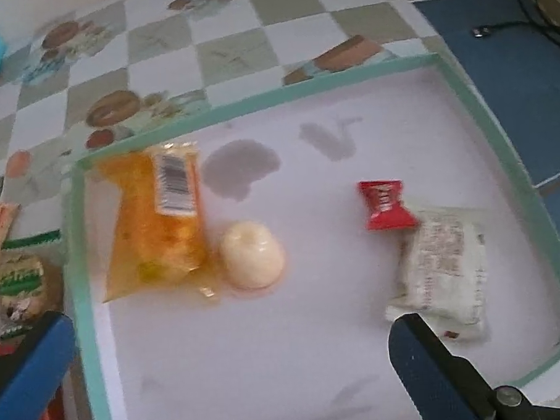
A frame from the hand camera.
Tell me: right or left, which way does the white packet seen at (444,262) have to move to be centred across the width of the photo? left
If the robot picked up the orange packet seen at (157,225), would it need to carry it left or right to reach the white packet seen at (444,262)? right
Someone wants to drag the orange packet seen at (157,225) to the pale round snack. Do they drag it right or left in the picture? right
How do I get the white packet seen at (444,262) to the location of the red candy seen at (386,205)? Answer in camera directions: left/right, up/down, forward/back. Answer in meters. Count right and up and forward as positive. [-0.030, 0.032, 0.021]
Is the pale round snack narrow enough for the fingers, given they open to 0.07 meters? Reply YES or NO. YES.
